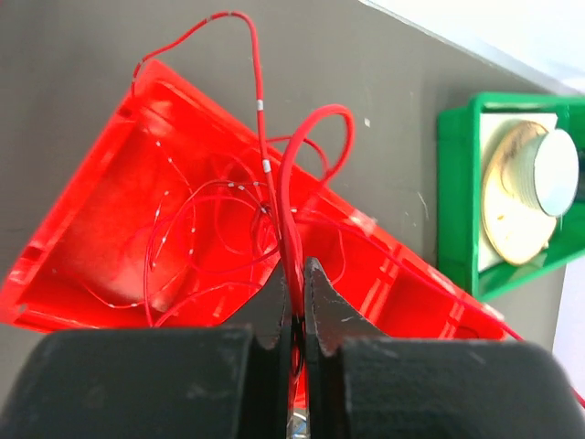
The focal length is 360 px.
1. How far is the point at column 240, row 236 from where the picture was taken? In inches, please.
It's about 11.9 inches away.
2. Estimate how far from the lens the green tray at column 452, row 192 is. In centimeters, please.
It's about 43.2 centimeters away.
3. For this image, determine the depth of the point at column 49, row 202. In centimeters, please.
The point at column 49, row 202 sits about 24.6 centimeters away.
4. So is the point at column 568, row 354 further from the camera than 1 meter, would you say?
No
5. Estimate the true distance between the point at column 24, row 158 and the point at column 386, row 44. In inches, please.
About 13.8 inches, straight-line.
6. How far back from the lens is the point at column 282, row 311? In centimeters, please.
8.8 centimeters or so.
